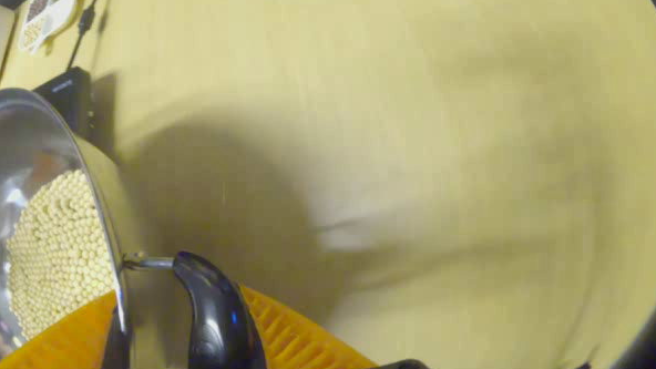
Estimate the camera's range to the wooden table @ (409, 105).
10.1in
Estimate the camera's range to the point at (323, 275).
10.2in
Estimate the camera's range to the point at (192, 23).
12.8in
